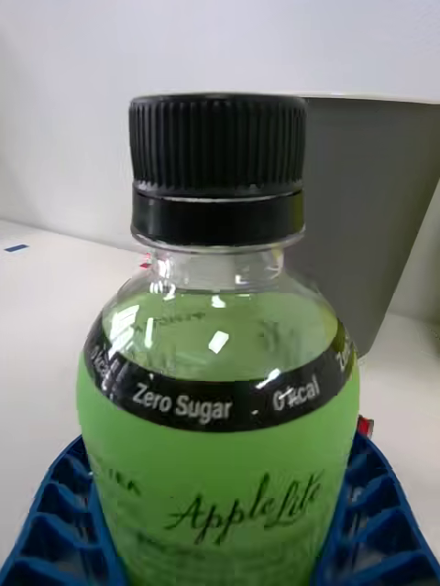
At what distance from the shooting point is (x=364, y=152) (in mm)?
245

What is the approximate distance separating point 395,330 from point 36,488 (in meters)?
0.383

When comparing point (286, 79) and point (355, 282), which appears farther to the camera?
point (286, 79)

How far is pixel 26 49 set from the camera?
537 millimetres

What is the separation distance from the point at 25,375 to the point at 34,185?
1.554ft

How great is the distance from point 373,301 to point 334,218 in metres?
0.101

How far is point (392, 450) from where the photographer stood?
25.7cm

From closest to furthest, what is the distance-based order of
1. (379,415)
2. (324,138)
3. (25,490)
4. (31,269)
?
(25,490)
(324,138)
(379,415)
(31,269)

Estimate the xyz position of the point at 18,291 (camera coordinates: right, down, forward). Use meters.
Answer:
(-0.255, -0.003, 0.456)

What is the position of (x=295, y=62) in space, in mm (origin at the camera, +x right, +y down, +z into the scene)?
(83, -251, 386)

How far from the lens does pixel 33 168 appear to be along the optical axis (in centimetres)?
63.9

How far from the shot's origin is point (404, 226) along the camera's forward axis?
292 mm

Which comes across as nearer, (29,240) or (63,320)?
(63,320)

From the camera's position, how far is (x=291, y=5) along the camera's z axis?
1.202ft

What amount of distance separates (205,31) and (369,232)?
31.7 cm

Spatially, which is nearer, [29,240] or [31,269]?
[31,269]

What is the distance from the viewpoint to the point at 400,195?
0.269 metres

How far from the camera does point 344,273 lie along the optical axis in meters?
0.300

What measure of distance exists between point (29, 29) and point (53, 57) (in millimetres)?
51

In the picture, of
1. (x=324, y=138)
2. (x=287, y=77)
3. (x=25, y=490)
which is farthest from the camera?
(x=287, y=77)

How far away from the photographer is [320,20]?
1.185 feet

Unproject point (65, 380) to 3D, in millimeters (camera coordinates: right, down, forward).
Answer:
(-131, 74, 305)

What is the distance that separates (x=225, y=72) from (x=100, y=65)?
19.2 cm
